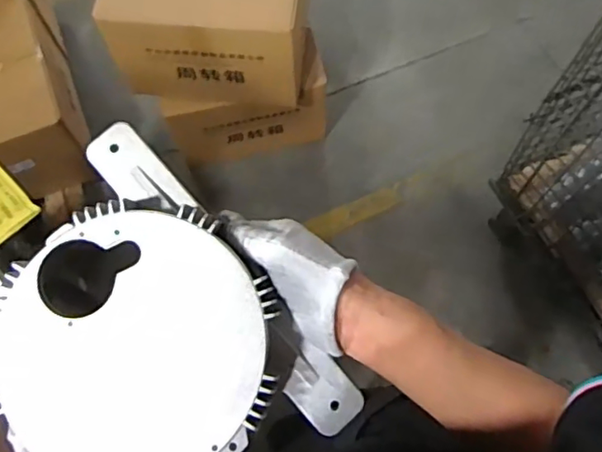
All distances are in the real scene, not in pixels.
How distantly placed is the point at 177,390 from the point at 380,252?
1.214 metres

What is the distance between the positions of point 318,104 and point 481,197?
0.518 meters

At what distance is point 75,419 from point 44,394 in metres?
0.026

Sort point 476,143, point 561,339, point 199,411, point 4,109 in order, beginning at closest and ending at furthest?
point 199,411 < point 4,109 < point 561,339 < point 476,143

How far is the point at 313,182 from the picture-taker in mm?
1584

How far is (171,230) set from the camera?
37.4cm

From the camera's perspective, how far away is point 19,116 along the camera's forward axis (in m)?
1.227

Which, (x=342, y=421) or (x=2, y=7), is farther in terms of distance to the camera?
(x=2, y=7)

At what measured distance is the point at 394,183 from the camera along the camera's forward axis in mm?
1576

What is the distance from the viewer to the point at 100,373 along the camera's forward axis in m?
0.371

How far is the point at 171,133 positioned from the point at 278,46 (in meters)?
0.418

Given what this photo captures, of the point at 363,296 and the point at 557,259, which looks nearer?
the point at 363,296

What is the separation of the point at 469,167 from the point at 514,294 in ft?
1.237

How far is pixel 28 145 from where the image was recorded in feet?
4.019

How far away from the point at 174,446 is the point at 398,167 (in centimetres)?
133.1

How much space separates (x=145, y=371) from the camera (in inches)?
14.61

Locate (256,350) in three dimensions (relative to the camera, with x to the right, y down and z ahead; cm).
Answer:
(-2.8, 7.9, 36.8)

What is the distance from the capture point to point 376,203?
1547 mm

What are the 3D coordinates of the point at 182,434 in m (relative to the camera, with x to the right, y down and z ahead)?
(-0.074, 0.130, 0.366)

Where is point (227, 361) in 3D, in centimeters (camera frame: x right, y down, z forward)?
(-4.7, 8.6, 36.8)

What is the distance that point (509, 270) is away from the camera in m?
1.460

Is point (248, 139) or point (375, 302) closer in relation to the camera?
point (375, 302)

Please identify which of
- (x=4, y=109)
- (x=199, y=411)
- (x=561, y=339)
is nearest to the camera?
(x=199, y=411)
